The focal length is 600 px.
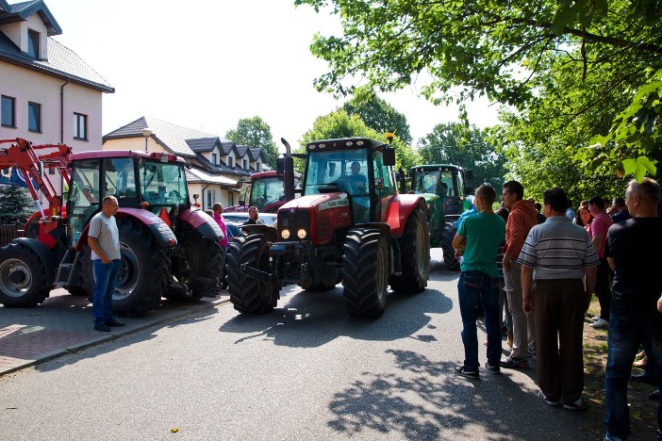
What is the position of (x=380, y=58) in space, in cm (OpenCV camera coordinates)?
(85, -279, 1033)

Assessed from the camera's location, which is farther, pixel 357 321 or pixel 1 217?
pixel 1 217

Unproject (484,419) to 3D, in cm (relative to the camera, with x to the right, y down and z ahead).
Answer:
(122, 158, 481)

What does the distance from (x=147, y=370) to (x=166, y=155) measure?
517 centimetres

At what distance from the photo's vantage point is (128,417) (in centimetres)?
486

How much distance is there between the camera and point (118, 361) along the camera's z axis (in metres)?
6.73

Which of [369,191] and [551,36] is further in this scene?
[369,191]

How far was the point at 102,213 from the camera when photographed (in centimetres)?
835

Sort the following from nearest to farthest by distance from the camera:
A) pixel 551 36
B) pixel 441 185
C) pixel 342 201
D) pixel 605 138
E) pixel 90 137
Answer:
1. pixel 605 138
2. pixel 551 36
3. pixel 342 201
4. pixel 441 185
5. pixel 90 137

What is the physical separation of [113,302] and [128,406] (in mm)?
4403

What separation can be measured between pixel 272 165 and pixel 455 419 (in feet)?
209

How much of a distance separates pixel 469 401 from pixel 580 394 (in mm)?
923

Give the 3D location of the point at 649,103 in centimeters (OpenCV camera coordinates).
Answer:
(215, -79, 406)

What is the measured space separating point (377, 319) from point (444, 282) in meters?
4.85

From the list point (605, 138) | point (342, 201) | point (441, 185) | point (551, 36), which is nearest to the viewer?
point (605, 138)

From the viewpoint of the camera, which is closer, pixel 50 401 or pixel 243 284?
pixel 50 401

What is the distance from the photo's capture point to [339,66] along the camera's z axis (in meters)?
11.4

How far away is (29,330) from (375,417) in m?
5.73

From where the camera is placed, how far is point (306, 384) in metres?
5.72

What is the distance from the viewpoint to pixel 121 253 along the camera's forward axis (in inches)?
363

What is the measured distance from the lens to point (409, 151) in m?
55.9

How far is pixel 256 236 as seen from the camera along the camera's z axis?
946 centimetres

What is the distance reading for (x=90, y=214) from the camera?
32.9 feet
